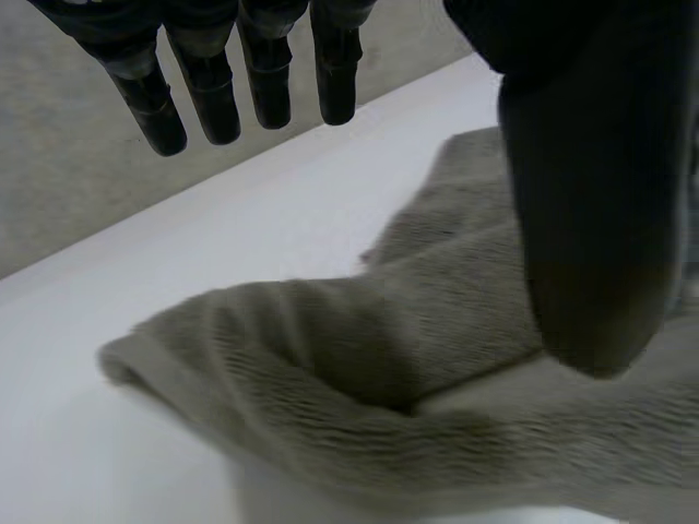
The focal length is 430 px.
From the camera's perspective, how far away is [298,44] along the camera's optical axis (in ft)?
2.23

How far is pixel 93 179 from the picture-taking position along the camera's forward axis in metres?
0.62

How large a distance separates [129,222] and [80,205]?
7.0cm

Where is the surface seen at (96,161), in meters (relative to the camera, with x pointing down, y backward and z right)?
(-0.151, -0.614, -0.366)

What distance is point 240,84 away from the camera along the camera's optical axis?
660mm

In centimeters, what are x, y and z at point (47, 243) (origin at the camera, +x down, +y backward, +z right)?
(-3.2, -62.3, -44.4)

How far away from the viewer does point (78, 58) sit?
1.841 feet

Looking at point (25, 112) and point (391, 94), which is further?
point (391, 94)

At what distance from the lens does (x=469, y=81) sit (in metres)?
0.70

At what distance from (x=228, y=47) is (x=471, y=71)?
15.75 inches

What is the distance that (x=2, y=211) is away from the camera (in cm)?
58.5

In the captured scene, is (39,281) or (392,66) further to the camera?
(392,66)

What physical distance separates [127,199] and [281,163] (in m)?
0.24

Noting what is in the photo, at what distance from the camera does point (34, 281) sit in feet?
1.85

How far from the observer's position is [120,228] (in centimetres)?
63.1

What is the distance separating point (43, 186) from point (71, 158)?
0.179ft

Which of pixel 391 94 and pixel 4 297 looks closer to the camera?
pixel 4 297
